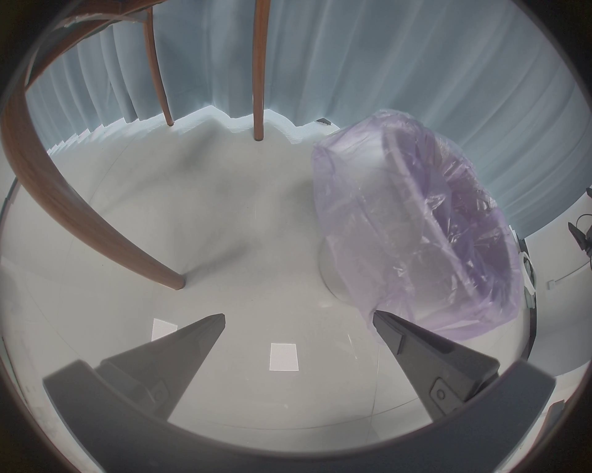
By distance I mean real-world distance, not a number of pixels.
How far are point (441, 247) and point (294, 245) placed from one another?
10.28 inches

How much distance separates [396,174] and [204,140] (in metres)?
0.52

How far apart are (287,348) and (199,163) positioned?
463 millimetres

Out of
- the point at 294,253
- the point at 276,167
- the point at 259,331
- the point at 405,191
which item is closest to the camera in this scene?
the point at 405,191

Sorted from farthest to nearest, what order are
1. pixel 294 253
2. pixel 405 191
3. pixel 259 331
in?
1. pixel 294 253
2. pixel 259 331
3. pixel 405 191

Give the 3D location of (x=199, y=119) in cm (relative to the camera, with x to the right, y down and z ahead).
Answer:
(-34.1, -41.9, 43.4)

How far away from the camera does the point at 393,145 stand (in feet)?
0.30

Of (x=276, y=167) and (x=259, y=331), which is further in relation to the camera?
(x=276, y=167)

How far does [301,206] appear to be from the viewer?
0.35 m

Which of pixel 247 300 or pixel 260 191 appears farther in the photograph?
pixel 260 191

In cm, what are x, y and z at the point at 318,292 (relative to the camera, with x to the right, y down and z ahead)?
(4.3, 10.3, 28.6)

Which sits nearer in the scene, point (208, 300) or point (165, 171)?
point (208, 300)

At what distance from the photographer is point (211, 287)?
0.837ft

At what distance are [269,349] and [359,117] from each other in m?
0.62

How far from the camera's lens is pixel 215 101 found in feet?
1.34

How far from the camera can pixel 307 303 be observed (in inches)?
10.80

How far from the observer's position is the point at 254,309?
254mm

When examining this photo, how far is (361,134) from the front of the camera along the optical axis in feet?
0.38

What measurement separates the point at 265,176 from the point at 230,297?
0.918 ft

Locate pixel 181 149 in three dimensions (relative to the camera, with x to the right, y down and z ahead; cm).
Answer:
(-33.3, -25.6, 36.7)

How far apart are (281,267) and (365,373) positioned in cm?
26.0

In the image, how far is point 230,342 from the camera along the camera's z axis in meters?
0.22

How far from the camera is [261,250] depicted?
0.982 ft
